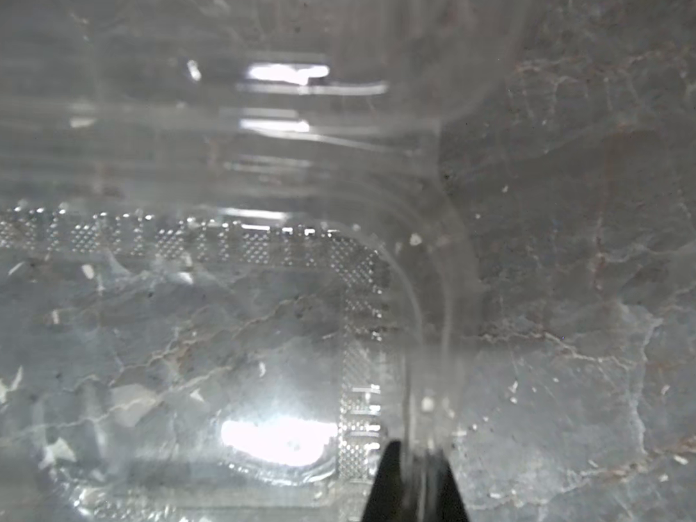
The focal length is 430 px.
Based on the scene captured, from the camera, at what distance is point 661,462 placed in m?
0.12

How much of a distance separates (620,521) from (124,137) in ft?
0.58

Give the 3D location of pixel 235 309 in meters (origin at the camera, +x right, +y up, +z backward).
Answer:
(-0.030, -0.012, -0.128)

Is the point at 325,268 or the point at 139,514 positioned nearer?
the point at 325,268

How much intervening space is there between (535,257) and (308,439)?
81mm

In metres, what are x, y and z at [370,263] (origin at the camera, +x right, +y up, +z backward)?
(0.007, 0.000, -0.120)

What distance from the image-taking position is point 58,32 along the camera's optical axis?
0.12 m

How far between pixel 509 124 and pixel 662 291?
63 mm

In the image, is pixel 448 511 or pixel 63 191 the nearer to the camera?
pixel 448 511

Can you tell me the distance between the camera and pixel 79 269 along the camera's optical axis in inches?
5.15

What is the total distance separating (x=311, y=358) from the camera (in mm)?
128

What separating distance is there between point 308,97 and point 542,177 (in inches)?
2.60

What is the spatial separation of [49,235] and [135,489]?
7.1 centimetres

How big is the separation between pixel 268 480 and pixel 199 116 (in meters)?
0.10

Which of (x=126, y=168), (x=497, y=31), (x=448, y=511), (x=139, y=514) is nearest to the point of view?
(x=448, y=511)

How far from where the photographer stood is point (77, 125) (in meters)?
0.12

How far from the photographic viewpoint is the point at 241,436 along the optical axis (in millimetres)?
135

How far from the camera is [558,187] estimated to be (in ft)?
0.36

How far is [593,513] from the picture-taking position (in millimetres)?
127

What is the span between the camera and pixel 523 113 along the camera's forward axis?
4.19 inches

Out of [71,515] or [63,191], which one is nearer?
[63,191]

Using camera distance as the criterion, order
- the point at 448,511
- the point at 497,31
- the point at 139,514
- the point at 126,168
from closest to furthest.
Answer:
the point at 448,511 < the point at 497,31 < the point at 126,168 < the point at 139,514

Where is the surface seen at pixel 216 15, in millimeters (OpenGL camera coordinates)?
(-33, 59, -112)
